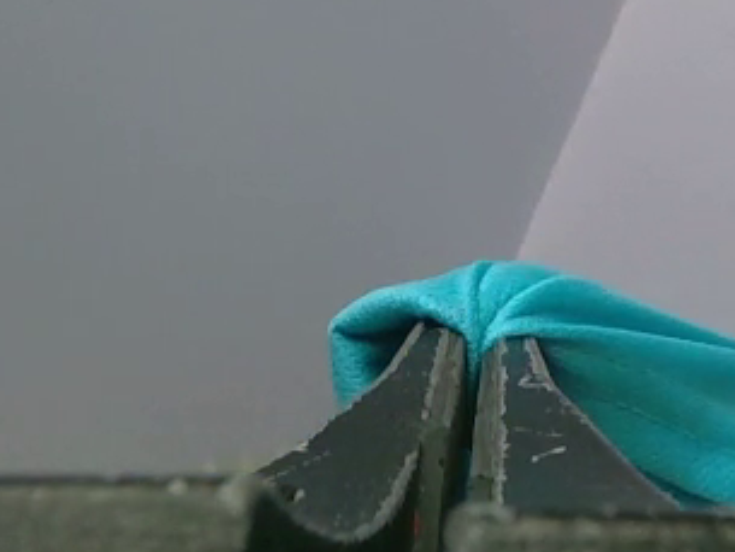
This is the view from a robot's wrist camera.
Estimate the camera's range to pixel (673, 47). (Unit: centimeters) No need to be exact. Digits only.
95
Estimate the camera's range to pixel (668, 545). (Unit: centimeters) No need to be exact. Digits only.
3
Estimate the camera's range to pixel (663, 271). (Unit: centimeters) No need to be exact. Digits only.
98
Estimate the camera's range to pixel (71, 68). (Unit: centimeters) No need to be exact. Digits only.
75
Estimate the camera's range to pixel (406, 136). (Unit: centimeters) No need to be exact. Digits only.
98
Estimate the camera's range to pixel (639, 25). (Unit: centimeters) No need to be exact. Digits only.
99
